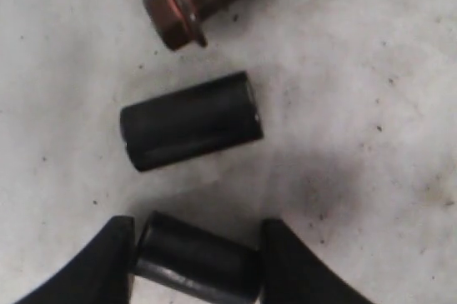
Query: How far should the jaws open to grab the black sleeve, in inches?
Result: About 0.6 in
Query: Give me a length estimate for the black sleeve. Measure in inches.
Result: About 1.3 in
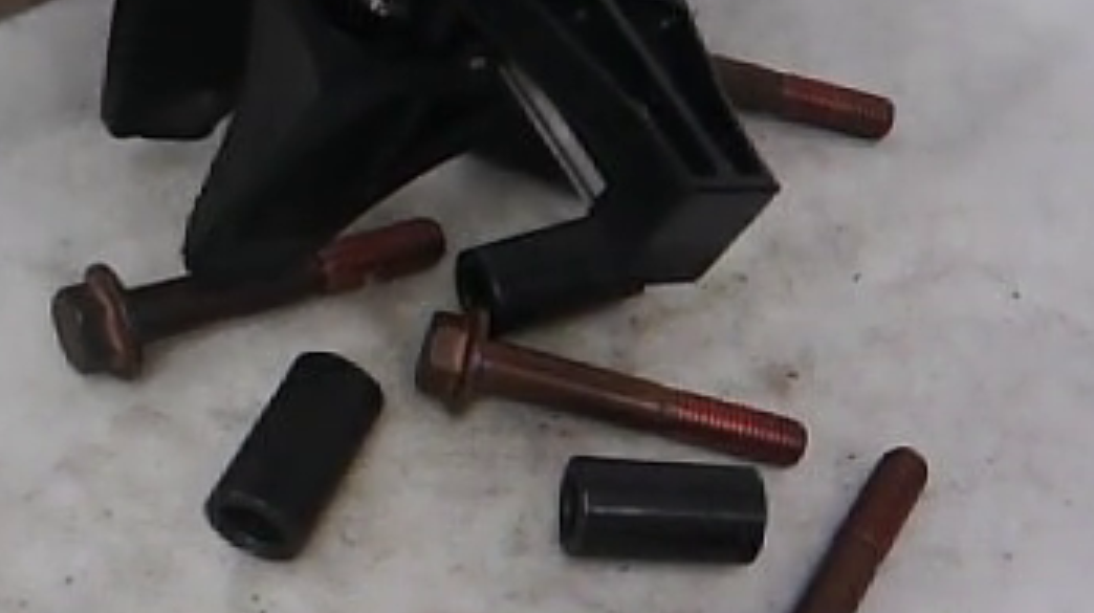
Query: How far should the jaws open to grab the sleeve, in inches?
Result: About 0.7 in
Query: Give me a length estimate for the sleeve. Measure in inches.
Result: About 1.4 in
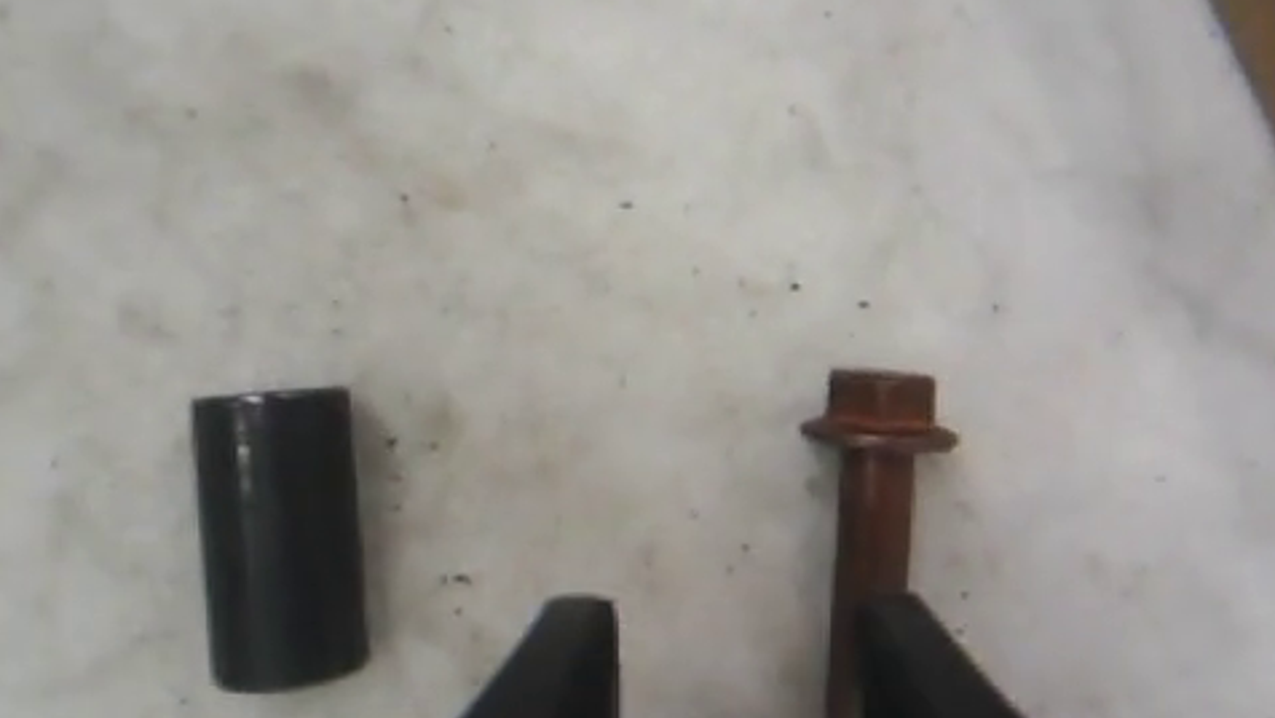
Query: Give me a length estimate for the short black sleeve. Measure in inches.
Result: About 1.3 in
